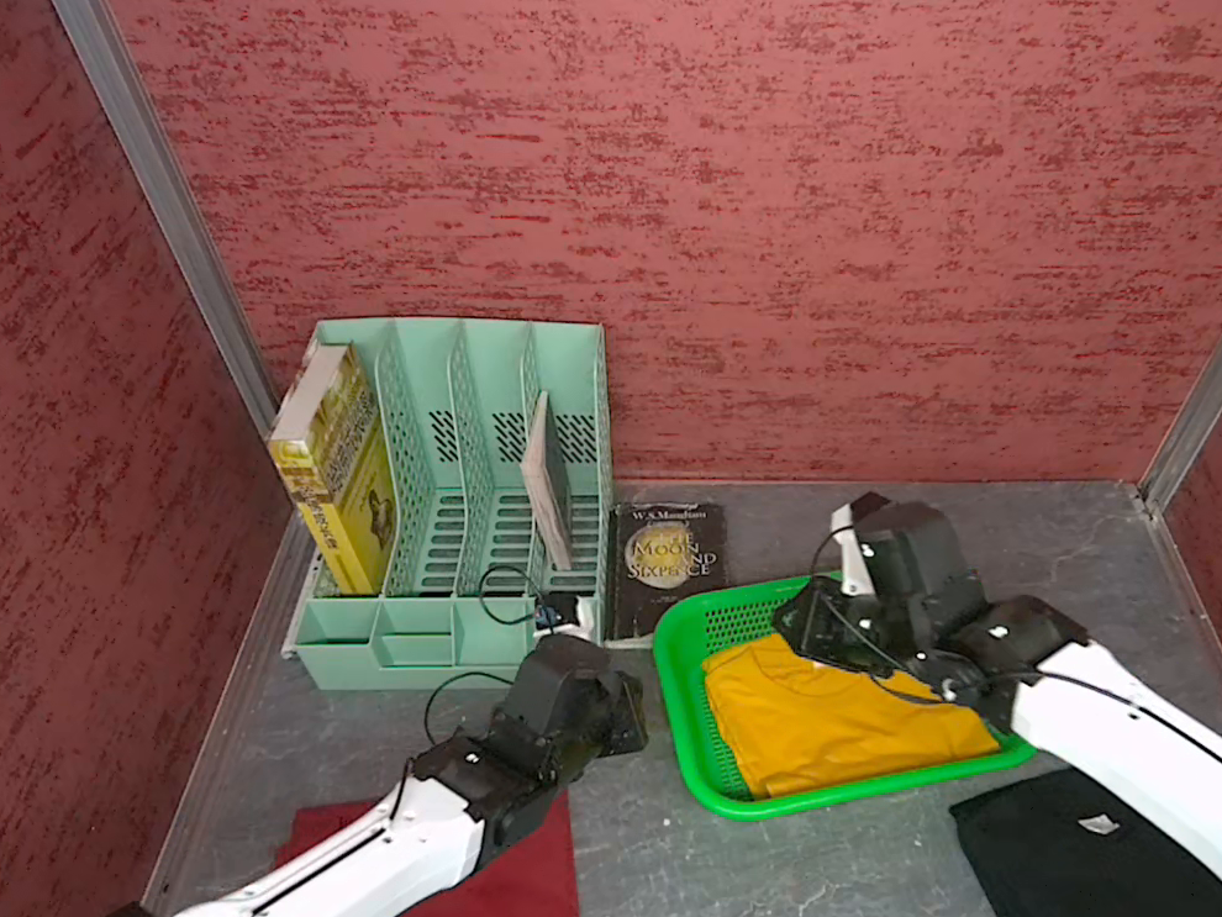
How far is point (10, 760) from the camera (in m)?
0.736
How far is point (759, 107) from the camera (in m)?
0.870
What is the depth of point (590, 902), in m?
0.868
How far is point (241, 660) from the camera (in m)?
1.110
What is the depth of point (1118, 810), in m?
0.532
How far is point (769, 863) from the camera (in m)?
0.905
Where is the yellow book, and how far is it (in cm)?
(330, 457), 94.8 cm
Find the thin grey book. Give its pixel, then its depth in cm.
(543, 464), 100.0 cm
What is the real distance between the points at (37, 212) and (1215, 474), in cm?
130.8
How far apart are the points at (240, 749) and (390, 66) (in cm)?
72.8
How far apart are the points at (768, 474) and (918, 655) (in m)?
0.693
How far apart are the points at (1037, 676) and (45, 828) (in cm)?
82.2
